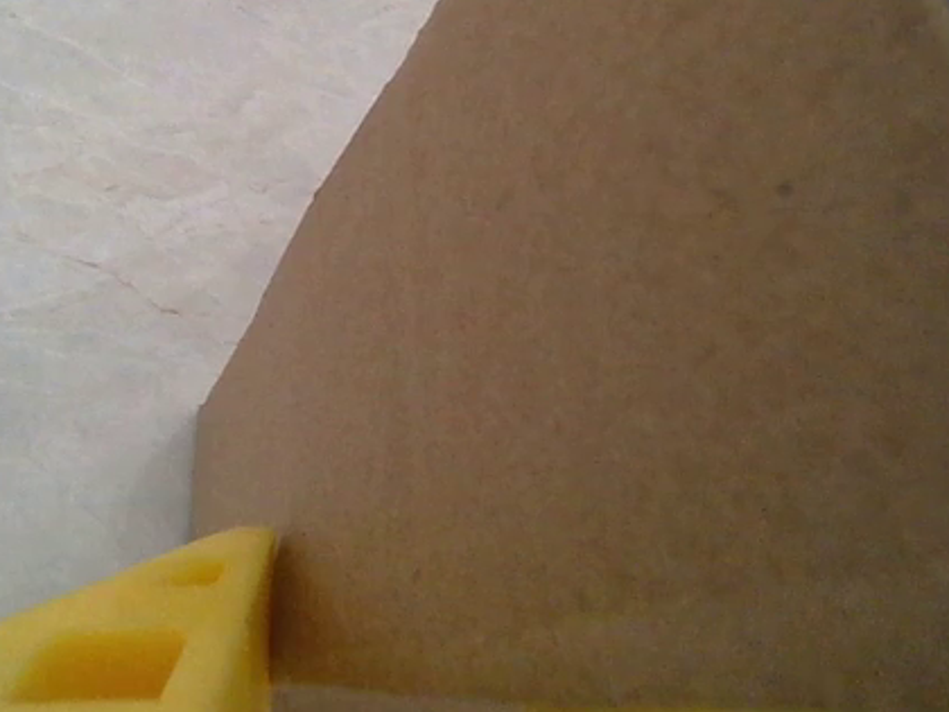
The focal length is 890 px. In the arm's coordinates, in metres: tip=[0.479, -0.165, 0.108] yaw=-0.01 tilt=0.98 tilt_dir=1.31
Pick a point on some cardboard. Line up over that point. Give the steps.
Cardboard: at (667, 371)
Where the gripper would land: (399, 576)
Error right in the picture ≈ -0.004 m
Error up in the picture ≈ 0.005 m
Picture right, in the arm's axes = (cos(yaw), sin(yaw)) = (cos(-0.01), sin(-0.01)) = (1.000, -0.010)
Picture up, in the arm's axes = (-sin(yaw), cos(yaw)) = (0.010, 1.000)
Move = error right × picture right + error up × picture up = -0.004 × (1.000, -0.010) + 0.005 × (0.010, 1.000) = (-0.004, 0.005) m
New position = tip + move = (0.479, -0.165) + (-0.004, 0.005) = (0.475, -0.160) m
Length of the move = √((-0.004)² + 0.005²) = 0.006 m
Lined up to begin with (within 0.02 m)? 0.006 < 0.02, so yes
